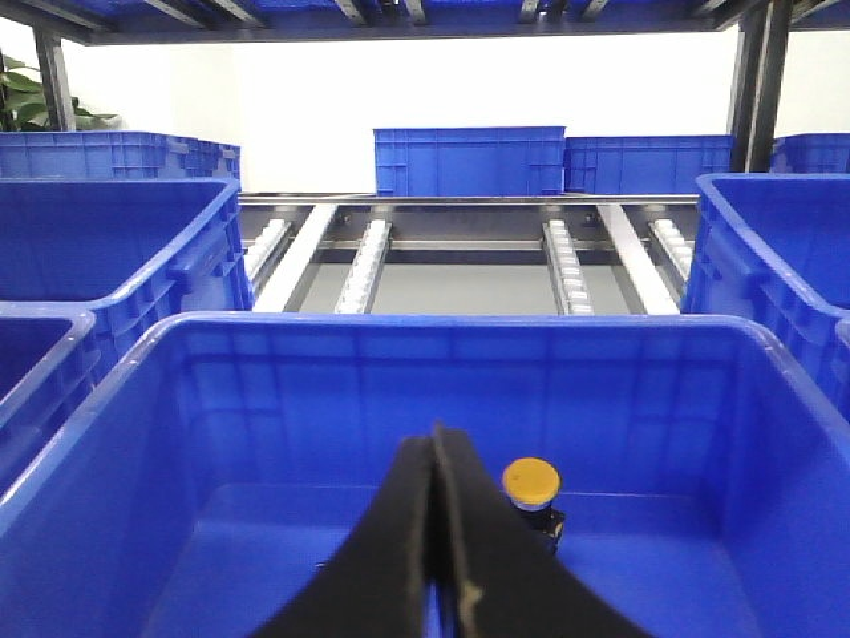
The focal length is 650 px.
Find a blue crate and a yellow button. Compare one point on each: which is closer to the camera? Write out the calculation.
Blue crate: at (137, 253), depth: about 81.7 cm
Yellow button: at (529, 479), depth: about 44.0 cm
Compare the depths: 44.0 < 81.7
Closer: yellow button
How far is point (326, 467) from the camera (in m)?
0.533
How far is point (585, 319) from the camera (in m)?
0.462
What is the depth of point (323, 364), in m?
0.486
